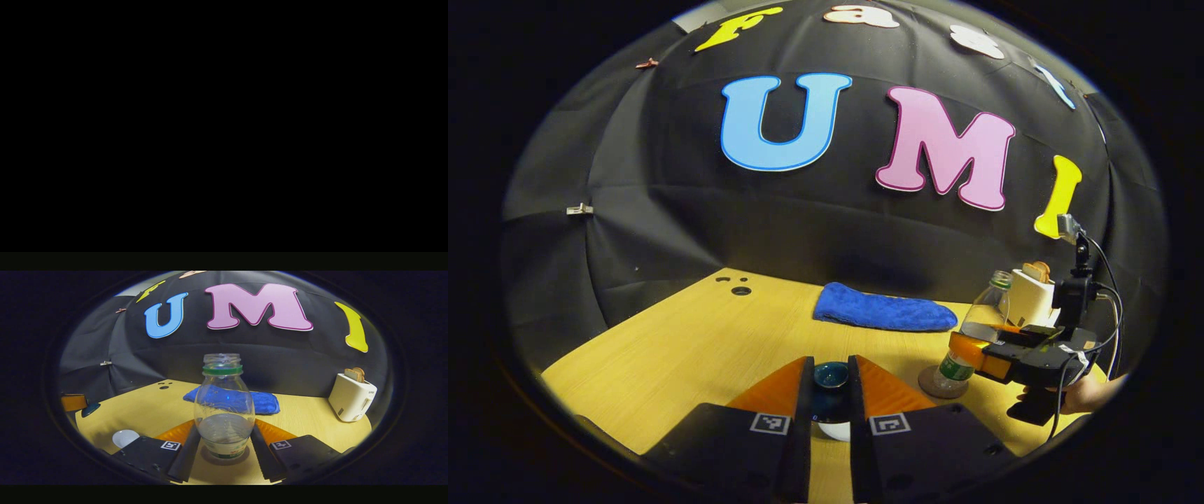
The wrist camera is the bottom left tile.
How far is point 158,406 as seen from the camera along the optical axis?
314mm

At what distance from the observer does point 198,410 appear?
10.3 cm

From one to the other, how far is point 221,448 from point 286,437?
0.245 ft

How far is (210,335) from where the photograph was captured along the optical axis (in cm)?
39.0

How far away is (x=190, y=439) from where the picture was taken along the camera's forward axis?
9.0 centimetres

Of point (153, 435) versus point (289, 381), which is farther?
point (289, 381)

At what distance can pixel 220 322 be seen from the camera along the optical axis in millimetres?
342

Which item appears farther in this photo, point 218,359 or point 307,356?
point 307,356

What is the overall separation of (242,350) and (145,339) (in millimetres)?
599

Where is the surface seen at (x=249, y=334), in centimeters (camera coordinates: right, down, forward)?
(9.3, -21.9, 34.5)

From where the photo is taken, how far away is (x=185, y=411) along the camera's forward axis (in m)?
0.307

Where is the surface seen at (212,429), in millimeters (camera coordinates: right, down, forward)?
(-12, 49, 98)

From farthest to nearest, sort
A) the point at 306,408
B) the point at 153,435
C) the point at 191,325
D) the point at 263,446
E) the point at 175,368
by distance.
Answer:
the point at 175,368
the point at 191,325
the point at 306,408
the point at 153,435
the point at 263,446

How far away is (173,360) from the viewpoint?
526mm

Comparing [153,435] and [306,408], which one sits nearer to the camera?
[153,435]

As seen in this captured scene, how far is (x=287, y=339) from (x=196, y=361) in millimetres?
420

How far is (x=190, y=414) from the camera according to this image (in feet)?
0.951

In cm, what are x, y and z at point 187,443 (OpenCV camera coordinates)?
(-3.5, 6.2, 8.2)

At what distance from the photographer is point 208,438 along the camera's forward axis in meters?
0.101

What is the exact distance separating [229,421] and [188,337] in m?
0.470

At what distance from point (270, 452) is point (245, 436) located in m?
0.042

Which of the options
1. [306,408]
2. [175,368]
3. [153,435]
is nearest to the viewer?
[153,435]

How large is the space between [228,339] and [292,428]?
409mm
